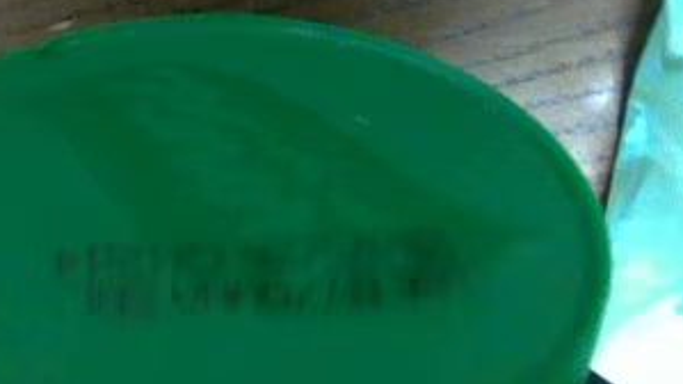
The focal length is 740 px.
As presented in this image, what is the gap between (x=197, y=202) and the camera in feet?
0.231

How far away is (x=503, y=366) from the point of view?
0.066 meters

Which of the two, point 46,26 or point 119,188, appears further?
point 46,26

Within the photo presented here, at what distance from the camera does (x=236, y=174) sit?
2.88 inches

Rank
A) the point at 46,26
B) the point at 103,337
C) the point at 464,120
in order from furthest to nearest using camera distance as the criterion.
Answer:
the point at 46,26, the point at 464,120, the point at 103,337

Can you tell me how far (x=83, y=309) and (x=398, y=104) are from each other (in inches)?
1.59

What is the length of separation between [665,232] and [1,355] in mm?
101

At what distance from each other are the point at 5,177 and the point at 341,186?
0.033m

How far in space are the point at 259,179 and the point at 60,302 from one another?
0.073 feet

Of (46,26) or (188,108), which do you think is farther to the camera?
(46,26)

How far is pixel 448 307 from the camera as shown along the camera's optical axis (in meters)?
0.069

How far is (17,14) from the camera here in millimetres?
109

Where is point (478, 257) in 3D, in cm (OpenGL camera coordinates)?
(1.2, -0.6, -7.3)

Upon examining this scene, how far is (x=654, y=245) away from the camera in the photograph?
12.5 cm

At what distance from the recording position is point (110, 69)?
3.13 inches

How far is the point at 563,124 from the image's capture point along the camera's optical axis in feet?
0.421

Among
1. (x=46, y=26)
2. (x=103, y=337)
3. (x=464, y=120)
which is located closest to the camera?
(x=103, y=337)

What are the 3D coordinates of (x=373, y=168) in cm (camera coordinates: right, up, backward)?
(0.3, 0.3, -7.7)

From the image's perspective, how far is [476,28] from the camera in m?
0.119

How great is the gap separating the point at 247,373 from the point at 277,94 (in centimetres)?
3.2

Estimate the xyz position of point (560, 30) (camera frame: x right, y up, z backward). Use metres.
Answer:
(0.034, 0.025, -0.121)
